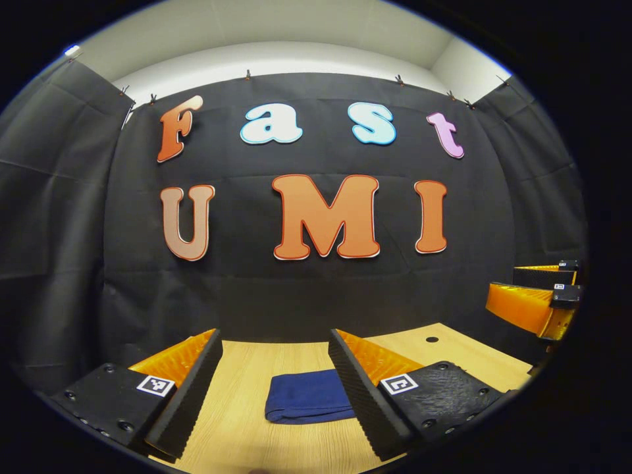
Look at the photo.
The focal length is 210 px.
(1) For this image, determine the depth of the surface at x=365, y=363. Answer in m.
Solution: 0.092
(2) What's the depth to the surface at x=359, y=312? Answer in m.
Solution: 0.797
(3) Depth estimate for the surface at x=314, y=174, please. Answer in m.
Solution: 0.764
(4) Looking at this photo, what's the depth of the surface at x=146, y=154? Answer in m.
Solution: 0.708
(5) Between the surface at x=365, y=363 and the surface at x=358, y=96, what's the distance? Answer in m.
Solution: 1.086
